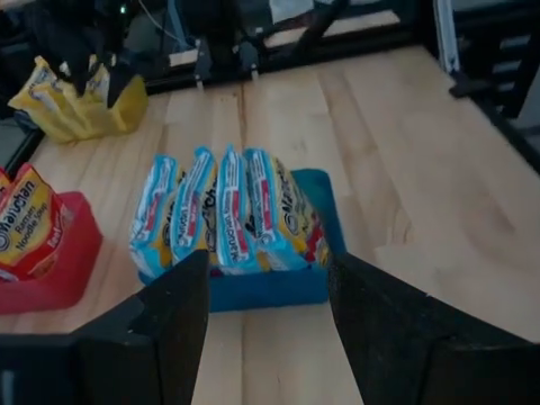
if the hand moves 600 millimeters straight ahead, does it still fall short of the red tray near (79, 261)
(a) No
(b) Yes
(a)
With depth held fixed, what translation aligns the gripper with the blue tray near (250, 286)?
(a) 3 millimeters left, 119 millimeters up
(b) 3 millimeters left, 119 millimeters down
(b)
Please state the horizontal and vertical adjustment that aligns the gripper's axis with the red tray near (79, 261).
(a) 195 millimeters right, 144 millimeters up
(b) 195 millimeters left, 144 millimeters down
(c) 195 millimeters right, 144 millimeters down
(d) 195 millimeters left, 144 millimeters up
(b)
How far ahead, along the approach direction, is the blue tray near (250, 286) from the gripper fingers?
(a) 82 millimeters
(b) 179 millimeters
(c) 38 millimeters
(b)
